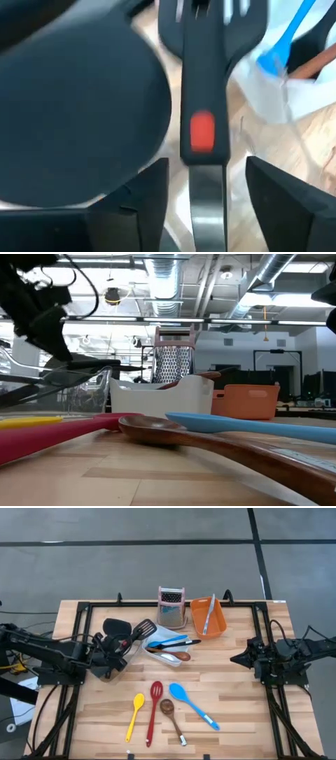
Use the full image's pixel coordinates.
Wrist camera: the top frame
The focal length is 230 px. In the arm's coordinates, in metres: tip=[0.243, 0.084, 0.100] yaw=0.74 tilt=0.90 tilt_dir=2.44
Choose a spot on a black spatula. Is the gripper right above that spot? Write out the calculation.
Black spatula: pixel (62, 105)
Going straight down, the gripper lands at: (211, 171)
Error right in the image ≈ -0.076 m
Error up in the image ≈ 0.033 m
Image right, in the arm's axes = (cos(yaw), sin(yaw)) = (cos(0.74), sin(0.74)) = (0.738, 0.674)
Image up, in the arm's axes = (-sin(yaw), cos(yaw)) = (-0.674, 0.738)
Move = error right × image right + error up × image up = -0.076 × (0.738, 0.674) + 0.033 × (-0.674, 0.738) = (-0.078, -0.027) m
Target = tip + move = (0.243, 0.084) + (-0.078, -0.027) = (0.165, 0.057) m
Length of the move = √((-0.078)² + (-0.027)²) = 0.083 m
Lined up (within 0.02 m)? 0.083 ≥ 0.02, so no
